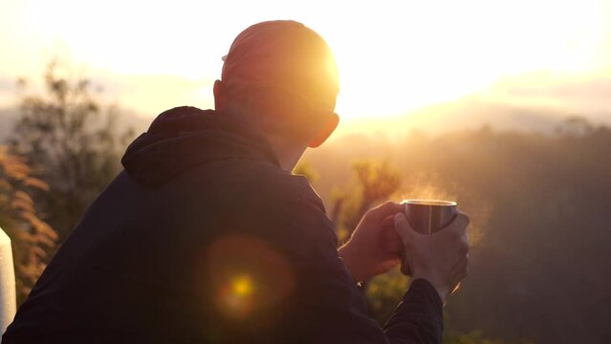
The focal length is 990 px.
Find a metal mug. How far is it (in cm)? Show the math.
Pixel: (427, 218)
Edges: (401, 270), (441, 200)
Size in pixels = √((441 − 401)² + (270 − 200)²) = 81 px
Real size ≈ 10.5 cm
Depth = focal length × real size ÷ size in pixels = 990 × 10.5 ÷ 81 = 128.3 cm
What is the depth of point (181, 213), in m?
1.04
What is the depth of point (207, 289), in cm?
103.0
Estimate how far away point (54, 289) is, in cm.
108.6
